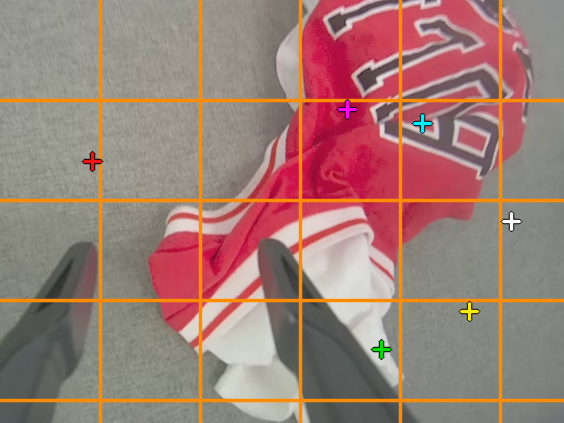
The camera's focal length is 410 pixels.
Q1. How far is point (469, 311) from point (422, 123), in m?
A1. 0.141

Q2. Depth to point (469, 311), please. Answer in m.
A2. 0.288

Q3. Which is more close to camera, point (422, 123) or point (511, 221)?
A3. point (422, 123)

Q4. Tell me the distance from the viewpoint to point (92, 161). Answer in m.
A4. 0.180

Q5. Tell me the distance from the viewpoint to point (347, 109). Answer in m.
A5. 0.214

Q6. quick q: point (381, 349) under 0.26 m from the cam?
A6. yes

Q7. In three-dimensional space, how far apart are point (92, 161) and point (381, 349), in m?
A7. 0.153

